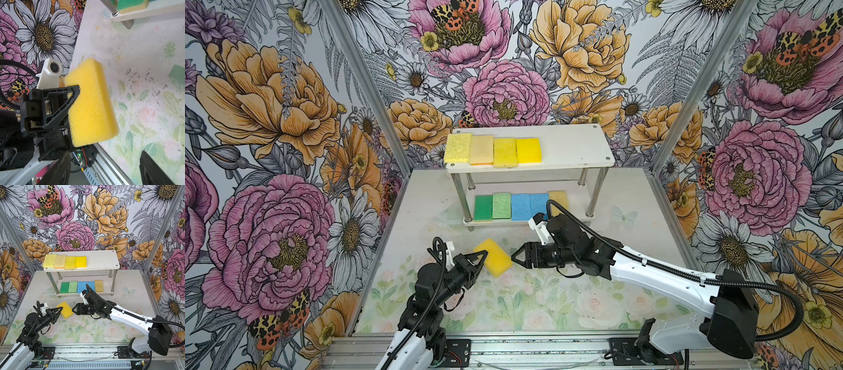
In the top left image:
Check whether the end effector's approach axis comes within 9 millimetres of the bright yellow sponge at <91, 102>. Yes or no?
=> no
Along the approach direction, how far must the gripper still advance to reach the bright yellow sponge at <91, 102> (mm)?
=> 72 millimetres
